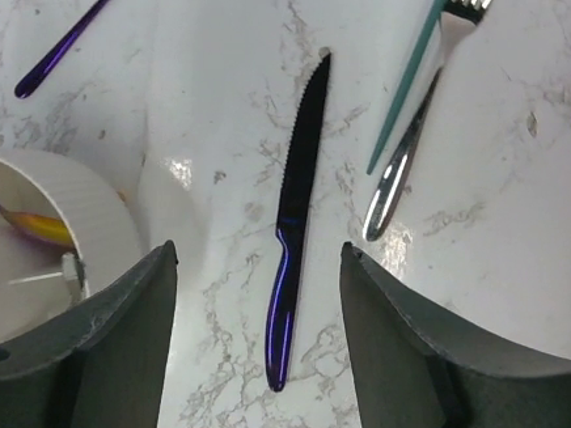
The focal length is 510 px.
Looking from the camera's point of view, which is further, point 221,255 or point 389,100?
point 221,255

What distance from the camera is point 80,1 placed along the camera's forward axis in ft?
1.070

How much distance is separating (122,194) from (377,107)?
0.175m

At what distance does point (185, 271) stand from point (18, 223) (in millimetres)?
111

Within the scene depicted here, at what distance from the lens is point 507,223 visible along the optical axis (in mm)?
313

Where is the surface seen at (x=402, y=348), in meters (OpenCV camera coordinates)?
(0.019, 0.022, 0.086)

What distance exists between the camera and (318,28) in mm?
312

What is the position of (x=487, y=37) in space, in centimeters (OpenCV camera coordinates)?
(12.0, -10.5, 30.2)

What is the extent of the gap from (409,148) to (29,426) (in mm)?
281

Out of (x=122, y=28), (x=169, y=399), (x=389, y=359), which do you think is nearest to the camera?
(x=389, y=359)

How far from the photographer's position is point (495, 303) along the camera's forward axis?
32.0 centimetres

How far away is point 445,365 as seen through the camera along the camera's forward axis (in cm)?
6.9

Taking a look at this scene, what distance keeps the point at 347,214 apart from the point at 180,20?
164mm

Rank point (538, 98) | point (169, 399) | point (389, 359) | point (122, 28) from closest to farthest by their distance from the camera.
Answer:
1. point (389, 359)
2. point (538, 98)
3. point (122, 28)
4. point (169, 399)

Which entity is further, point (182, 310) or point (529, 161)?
point (182, 310)

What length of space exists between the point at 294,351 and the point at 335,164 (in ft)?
0.407

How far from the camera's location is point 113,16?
325 millimetres

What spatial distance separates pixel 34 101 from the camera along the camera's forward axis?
1.109 ft

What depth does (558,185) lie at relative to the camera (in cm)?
30.7

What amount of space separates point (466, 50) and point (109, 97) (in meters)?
0.228

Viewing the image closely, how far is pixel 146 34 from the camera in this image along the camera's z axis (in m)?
0.324

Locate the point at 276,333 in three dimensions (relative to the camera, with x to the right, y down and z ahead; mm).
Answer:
(-6, 76, 333)
